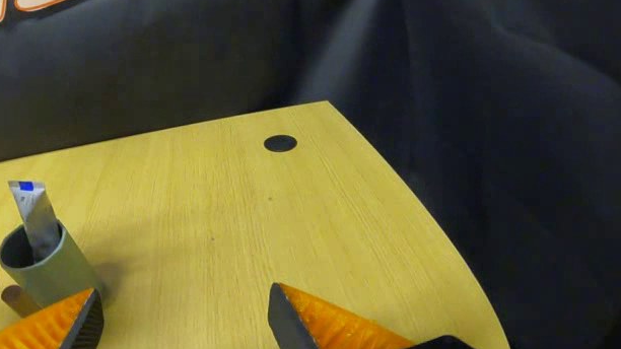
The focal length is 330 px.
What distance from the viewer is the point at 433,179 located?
0.761m

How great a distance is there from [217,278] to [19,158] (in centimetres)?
59.6

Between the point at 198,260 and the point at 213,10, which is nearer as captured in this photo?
the point at 198,260

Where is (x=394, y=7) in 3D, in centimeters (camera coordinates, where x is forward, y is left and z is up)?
(61.2, -21.9, 38.9)

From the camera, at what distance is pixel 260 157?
47.6cm

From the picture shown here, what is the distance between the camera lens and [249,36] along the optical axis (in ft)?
1.801

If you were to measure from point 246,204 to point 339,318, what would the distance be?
0.279m

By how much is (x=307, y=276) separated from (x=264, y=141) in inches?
11.43

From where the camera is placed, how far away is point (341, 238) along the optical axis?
1.111 feet

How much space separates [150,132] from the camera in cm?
57.2

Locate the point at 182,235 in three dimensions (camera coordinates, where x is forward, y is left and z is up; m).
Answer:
(0.335, 0.138, -0.080)

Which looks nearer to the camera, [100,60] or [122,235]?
[122,235]

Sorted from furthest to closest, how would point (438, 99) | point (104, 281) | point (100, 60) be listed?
point (438, 99) > point (100, 60) > point (104, 281)

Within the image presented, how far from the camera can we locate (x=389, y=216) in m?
0.365

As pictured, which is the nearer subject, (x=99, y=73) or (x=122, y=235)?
(x=122, y=235)

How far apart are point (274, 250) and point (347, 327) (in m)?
0.216

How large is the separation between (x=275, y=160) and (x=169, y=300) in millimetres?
272

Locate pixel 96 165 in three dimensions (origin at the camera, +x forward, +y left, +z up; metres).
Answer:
(0.471, 0.363, 0.014)

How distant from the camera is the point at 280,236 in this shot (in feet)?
1.118

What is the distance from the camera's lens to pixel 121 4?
42.4 cm

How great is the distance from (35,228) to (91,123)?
1.399ft

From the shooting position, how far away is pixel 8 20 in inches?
13.17

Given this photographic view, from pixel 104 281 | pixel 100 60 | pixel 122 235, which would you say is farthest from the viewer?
pixel 100 60
